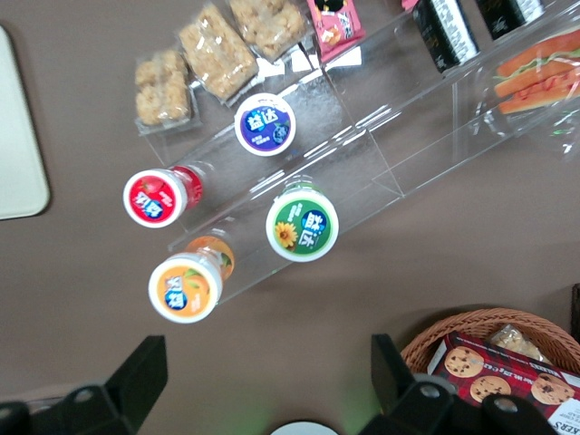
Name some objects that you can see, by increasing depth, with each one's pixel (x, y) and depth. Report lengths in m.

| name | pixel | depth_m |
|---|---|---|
| green lid gum bottle | [302, 225] | 0.262 |
| orange lid gum bottle | [186, 287] | 0.272 |
| packaged sandwich | [547, 72] | 0.273 |
| black snack package | [443, 26] | 0.317 |
| red lid gum bottle | [154, 198] | 0.324 |
| clear plastic tray | [379, 122] | 0.329 |
| pink snack packet | [338, 27] | 0.391 |
| packaged sandwich | [270, 27] | 0.406 |
| packaged sandwich | [164, 100] | 0.420 |
| packaged sandwich | [218, 58] | 0.425 |
| red cookie box | [478, 368] | 0.439 |
| wrapped rice crispy snack | [510, 338] | 0.475 |
| brown wicker basket | [554, 343] | 0.477 |
| white tablet | [24, 191] | 0.498 |

